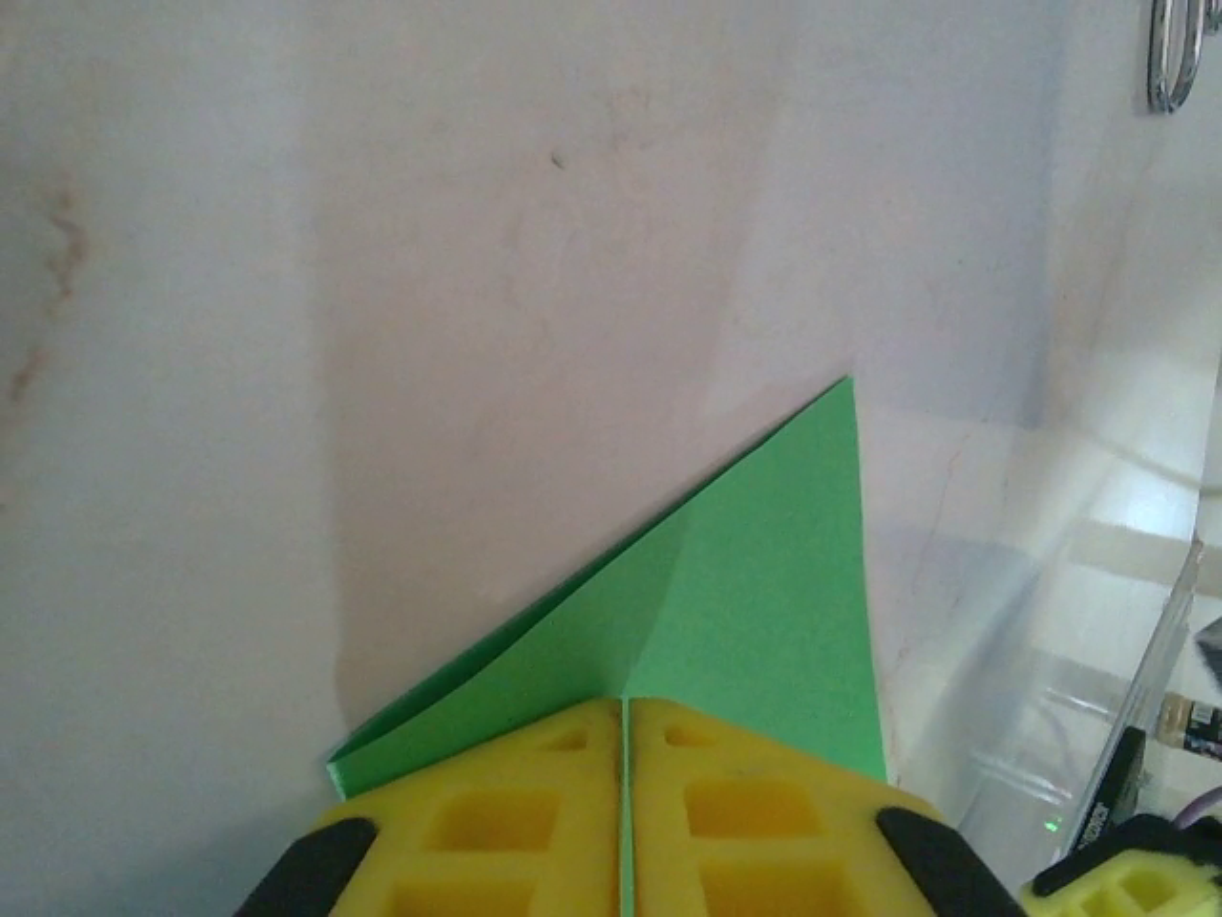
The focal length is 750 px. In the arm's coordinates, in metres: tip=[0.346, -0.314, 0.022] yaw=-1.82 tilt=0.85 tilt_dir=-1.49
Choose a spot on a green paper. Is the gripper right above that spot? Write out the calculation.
Green paper: pixel (728, 610)
Spot straight below the gripper: (601, 725)
Offset right in the picture ≈ 0.026 m
Offset up in the picture ≈ 0.008 m
Picture right, in the arm's axes = (cos(yaw), sin(yaw)) = (cos(-1.82), sin(-1.82)) = (-0.247, -0.969)
Picture up, in the arm's axes = (-sin(yaw), cos(yaw)) = (0.969, -0.247)
Move = offset right × picture right + offset up × picture up = 0.026 × (-0.247, -0.969) + 0.008 × (0.969, -0.247) = (0.001, -0.027) m
Target = tip + move = (0.346, -0.314) + (0.001, -0.027) = (0.347, -0.341) m
Length of the move = √(0.001² + (-0.027)²) = 0.027 m
Lined up (within 0.02 m)? 0.027 ≥ 0.02, so no
